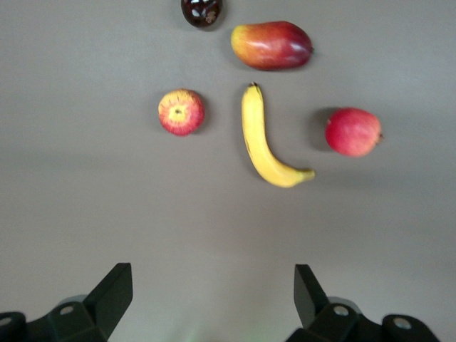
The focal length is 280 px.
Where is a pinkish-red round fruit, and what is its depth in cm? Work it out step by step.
Pixel: (353, 128)
Opposite edges: (349, 156), (358, 108)
Apparent size = √((358 − 349)² + (156 − 108)²) = 49 px
Real size ≈ 7.2 cm
Depth = focal length × real size ÷ apparent size = 280 × 7.2 ÷ 49 = 41.1 cm
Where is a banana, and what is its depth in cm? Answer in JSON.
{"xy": [281, 174], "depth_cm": 47.1}
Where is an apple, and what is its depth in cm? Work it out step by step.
Pixel: (181, 107)
Opposite edges: (181, 88), (181, 135)
Apparent size = 135 − 88 = 47 px
Real size ≈ 7.1 cm
Depth = focal length × real size ÷ apparent size = 280 × 7.1 ÷ 47 = 42.3 cm
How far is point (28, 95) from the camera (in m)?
0.49
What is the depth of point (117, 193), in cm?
53.9
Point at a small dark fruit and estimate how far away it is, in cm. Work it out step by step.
Pixel: (201, 13)
Opposite edges: (183, 13), (219, 13)
Apparent size = 219 − 183 = 36 px
Real size ≈ 5.2 cm
Depth = focal length × real size ÷ apparent size = 280 × 5.2 ÷ 36 = 40.4 cm
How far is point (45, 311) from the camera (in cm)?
64.5
